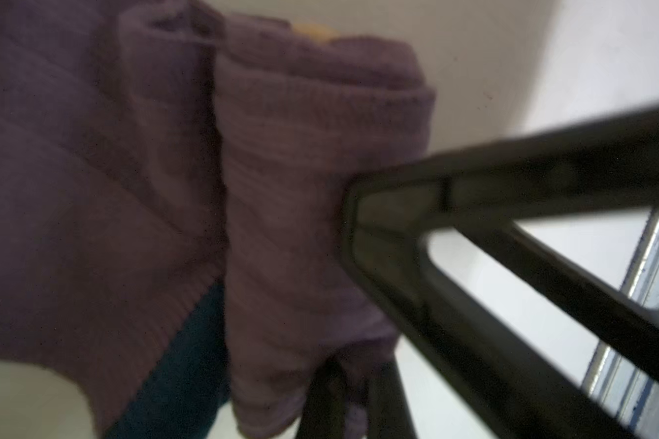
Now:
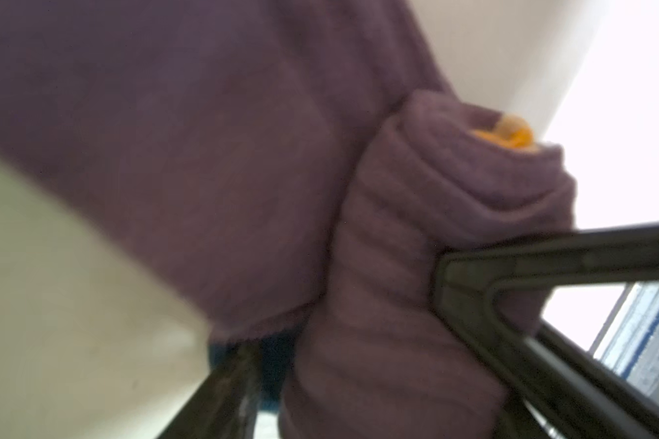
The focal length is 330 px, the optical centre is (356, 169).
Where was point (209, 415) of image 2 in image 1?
on the gripper
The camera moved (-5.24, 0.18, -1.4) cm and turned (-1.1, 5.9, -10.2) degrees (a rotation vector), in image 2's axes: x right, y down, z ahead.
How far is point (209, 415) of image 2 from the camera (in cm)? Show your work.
Match in image 1: it moves with the camera, so can't triangulate
Depth ≈ 6.6 cm
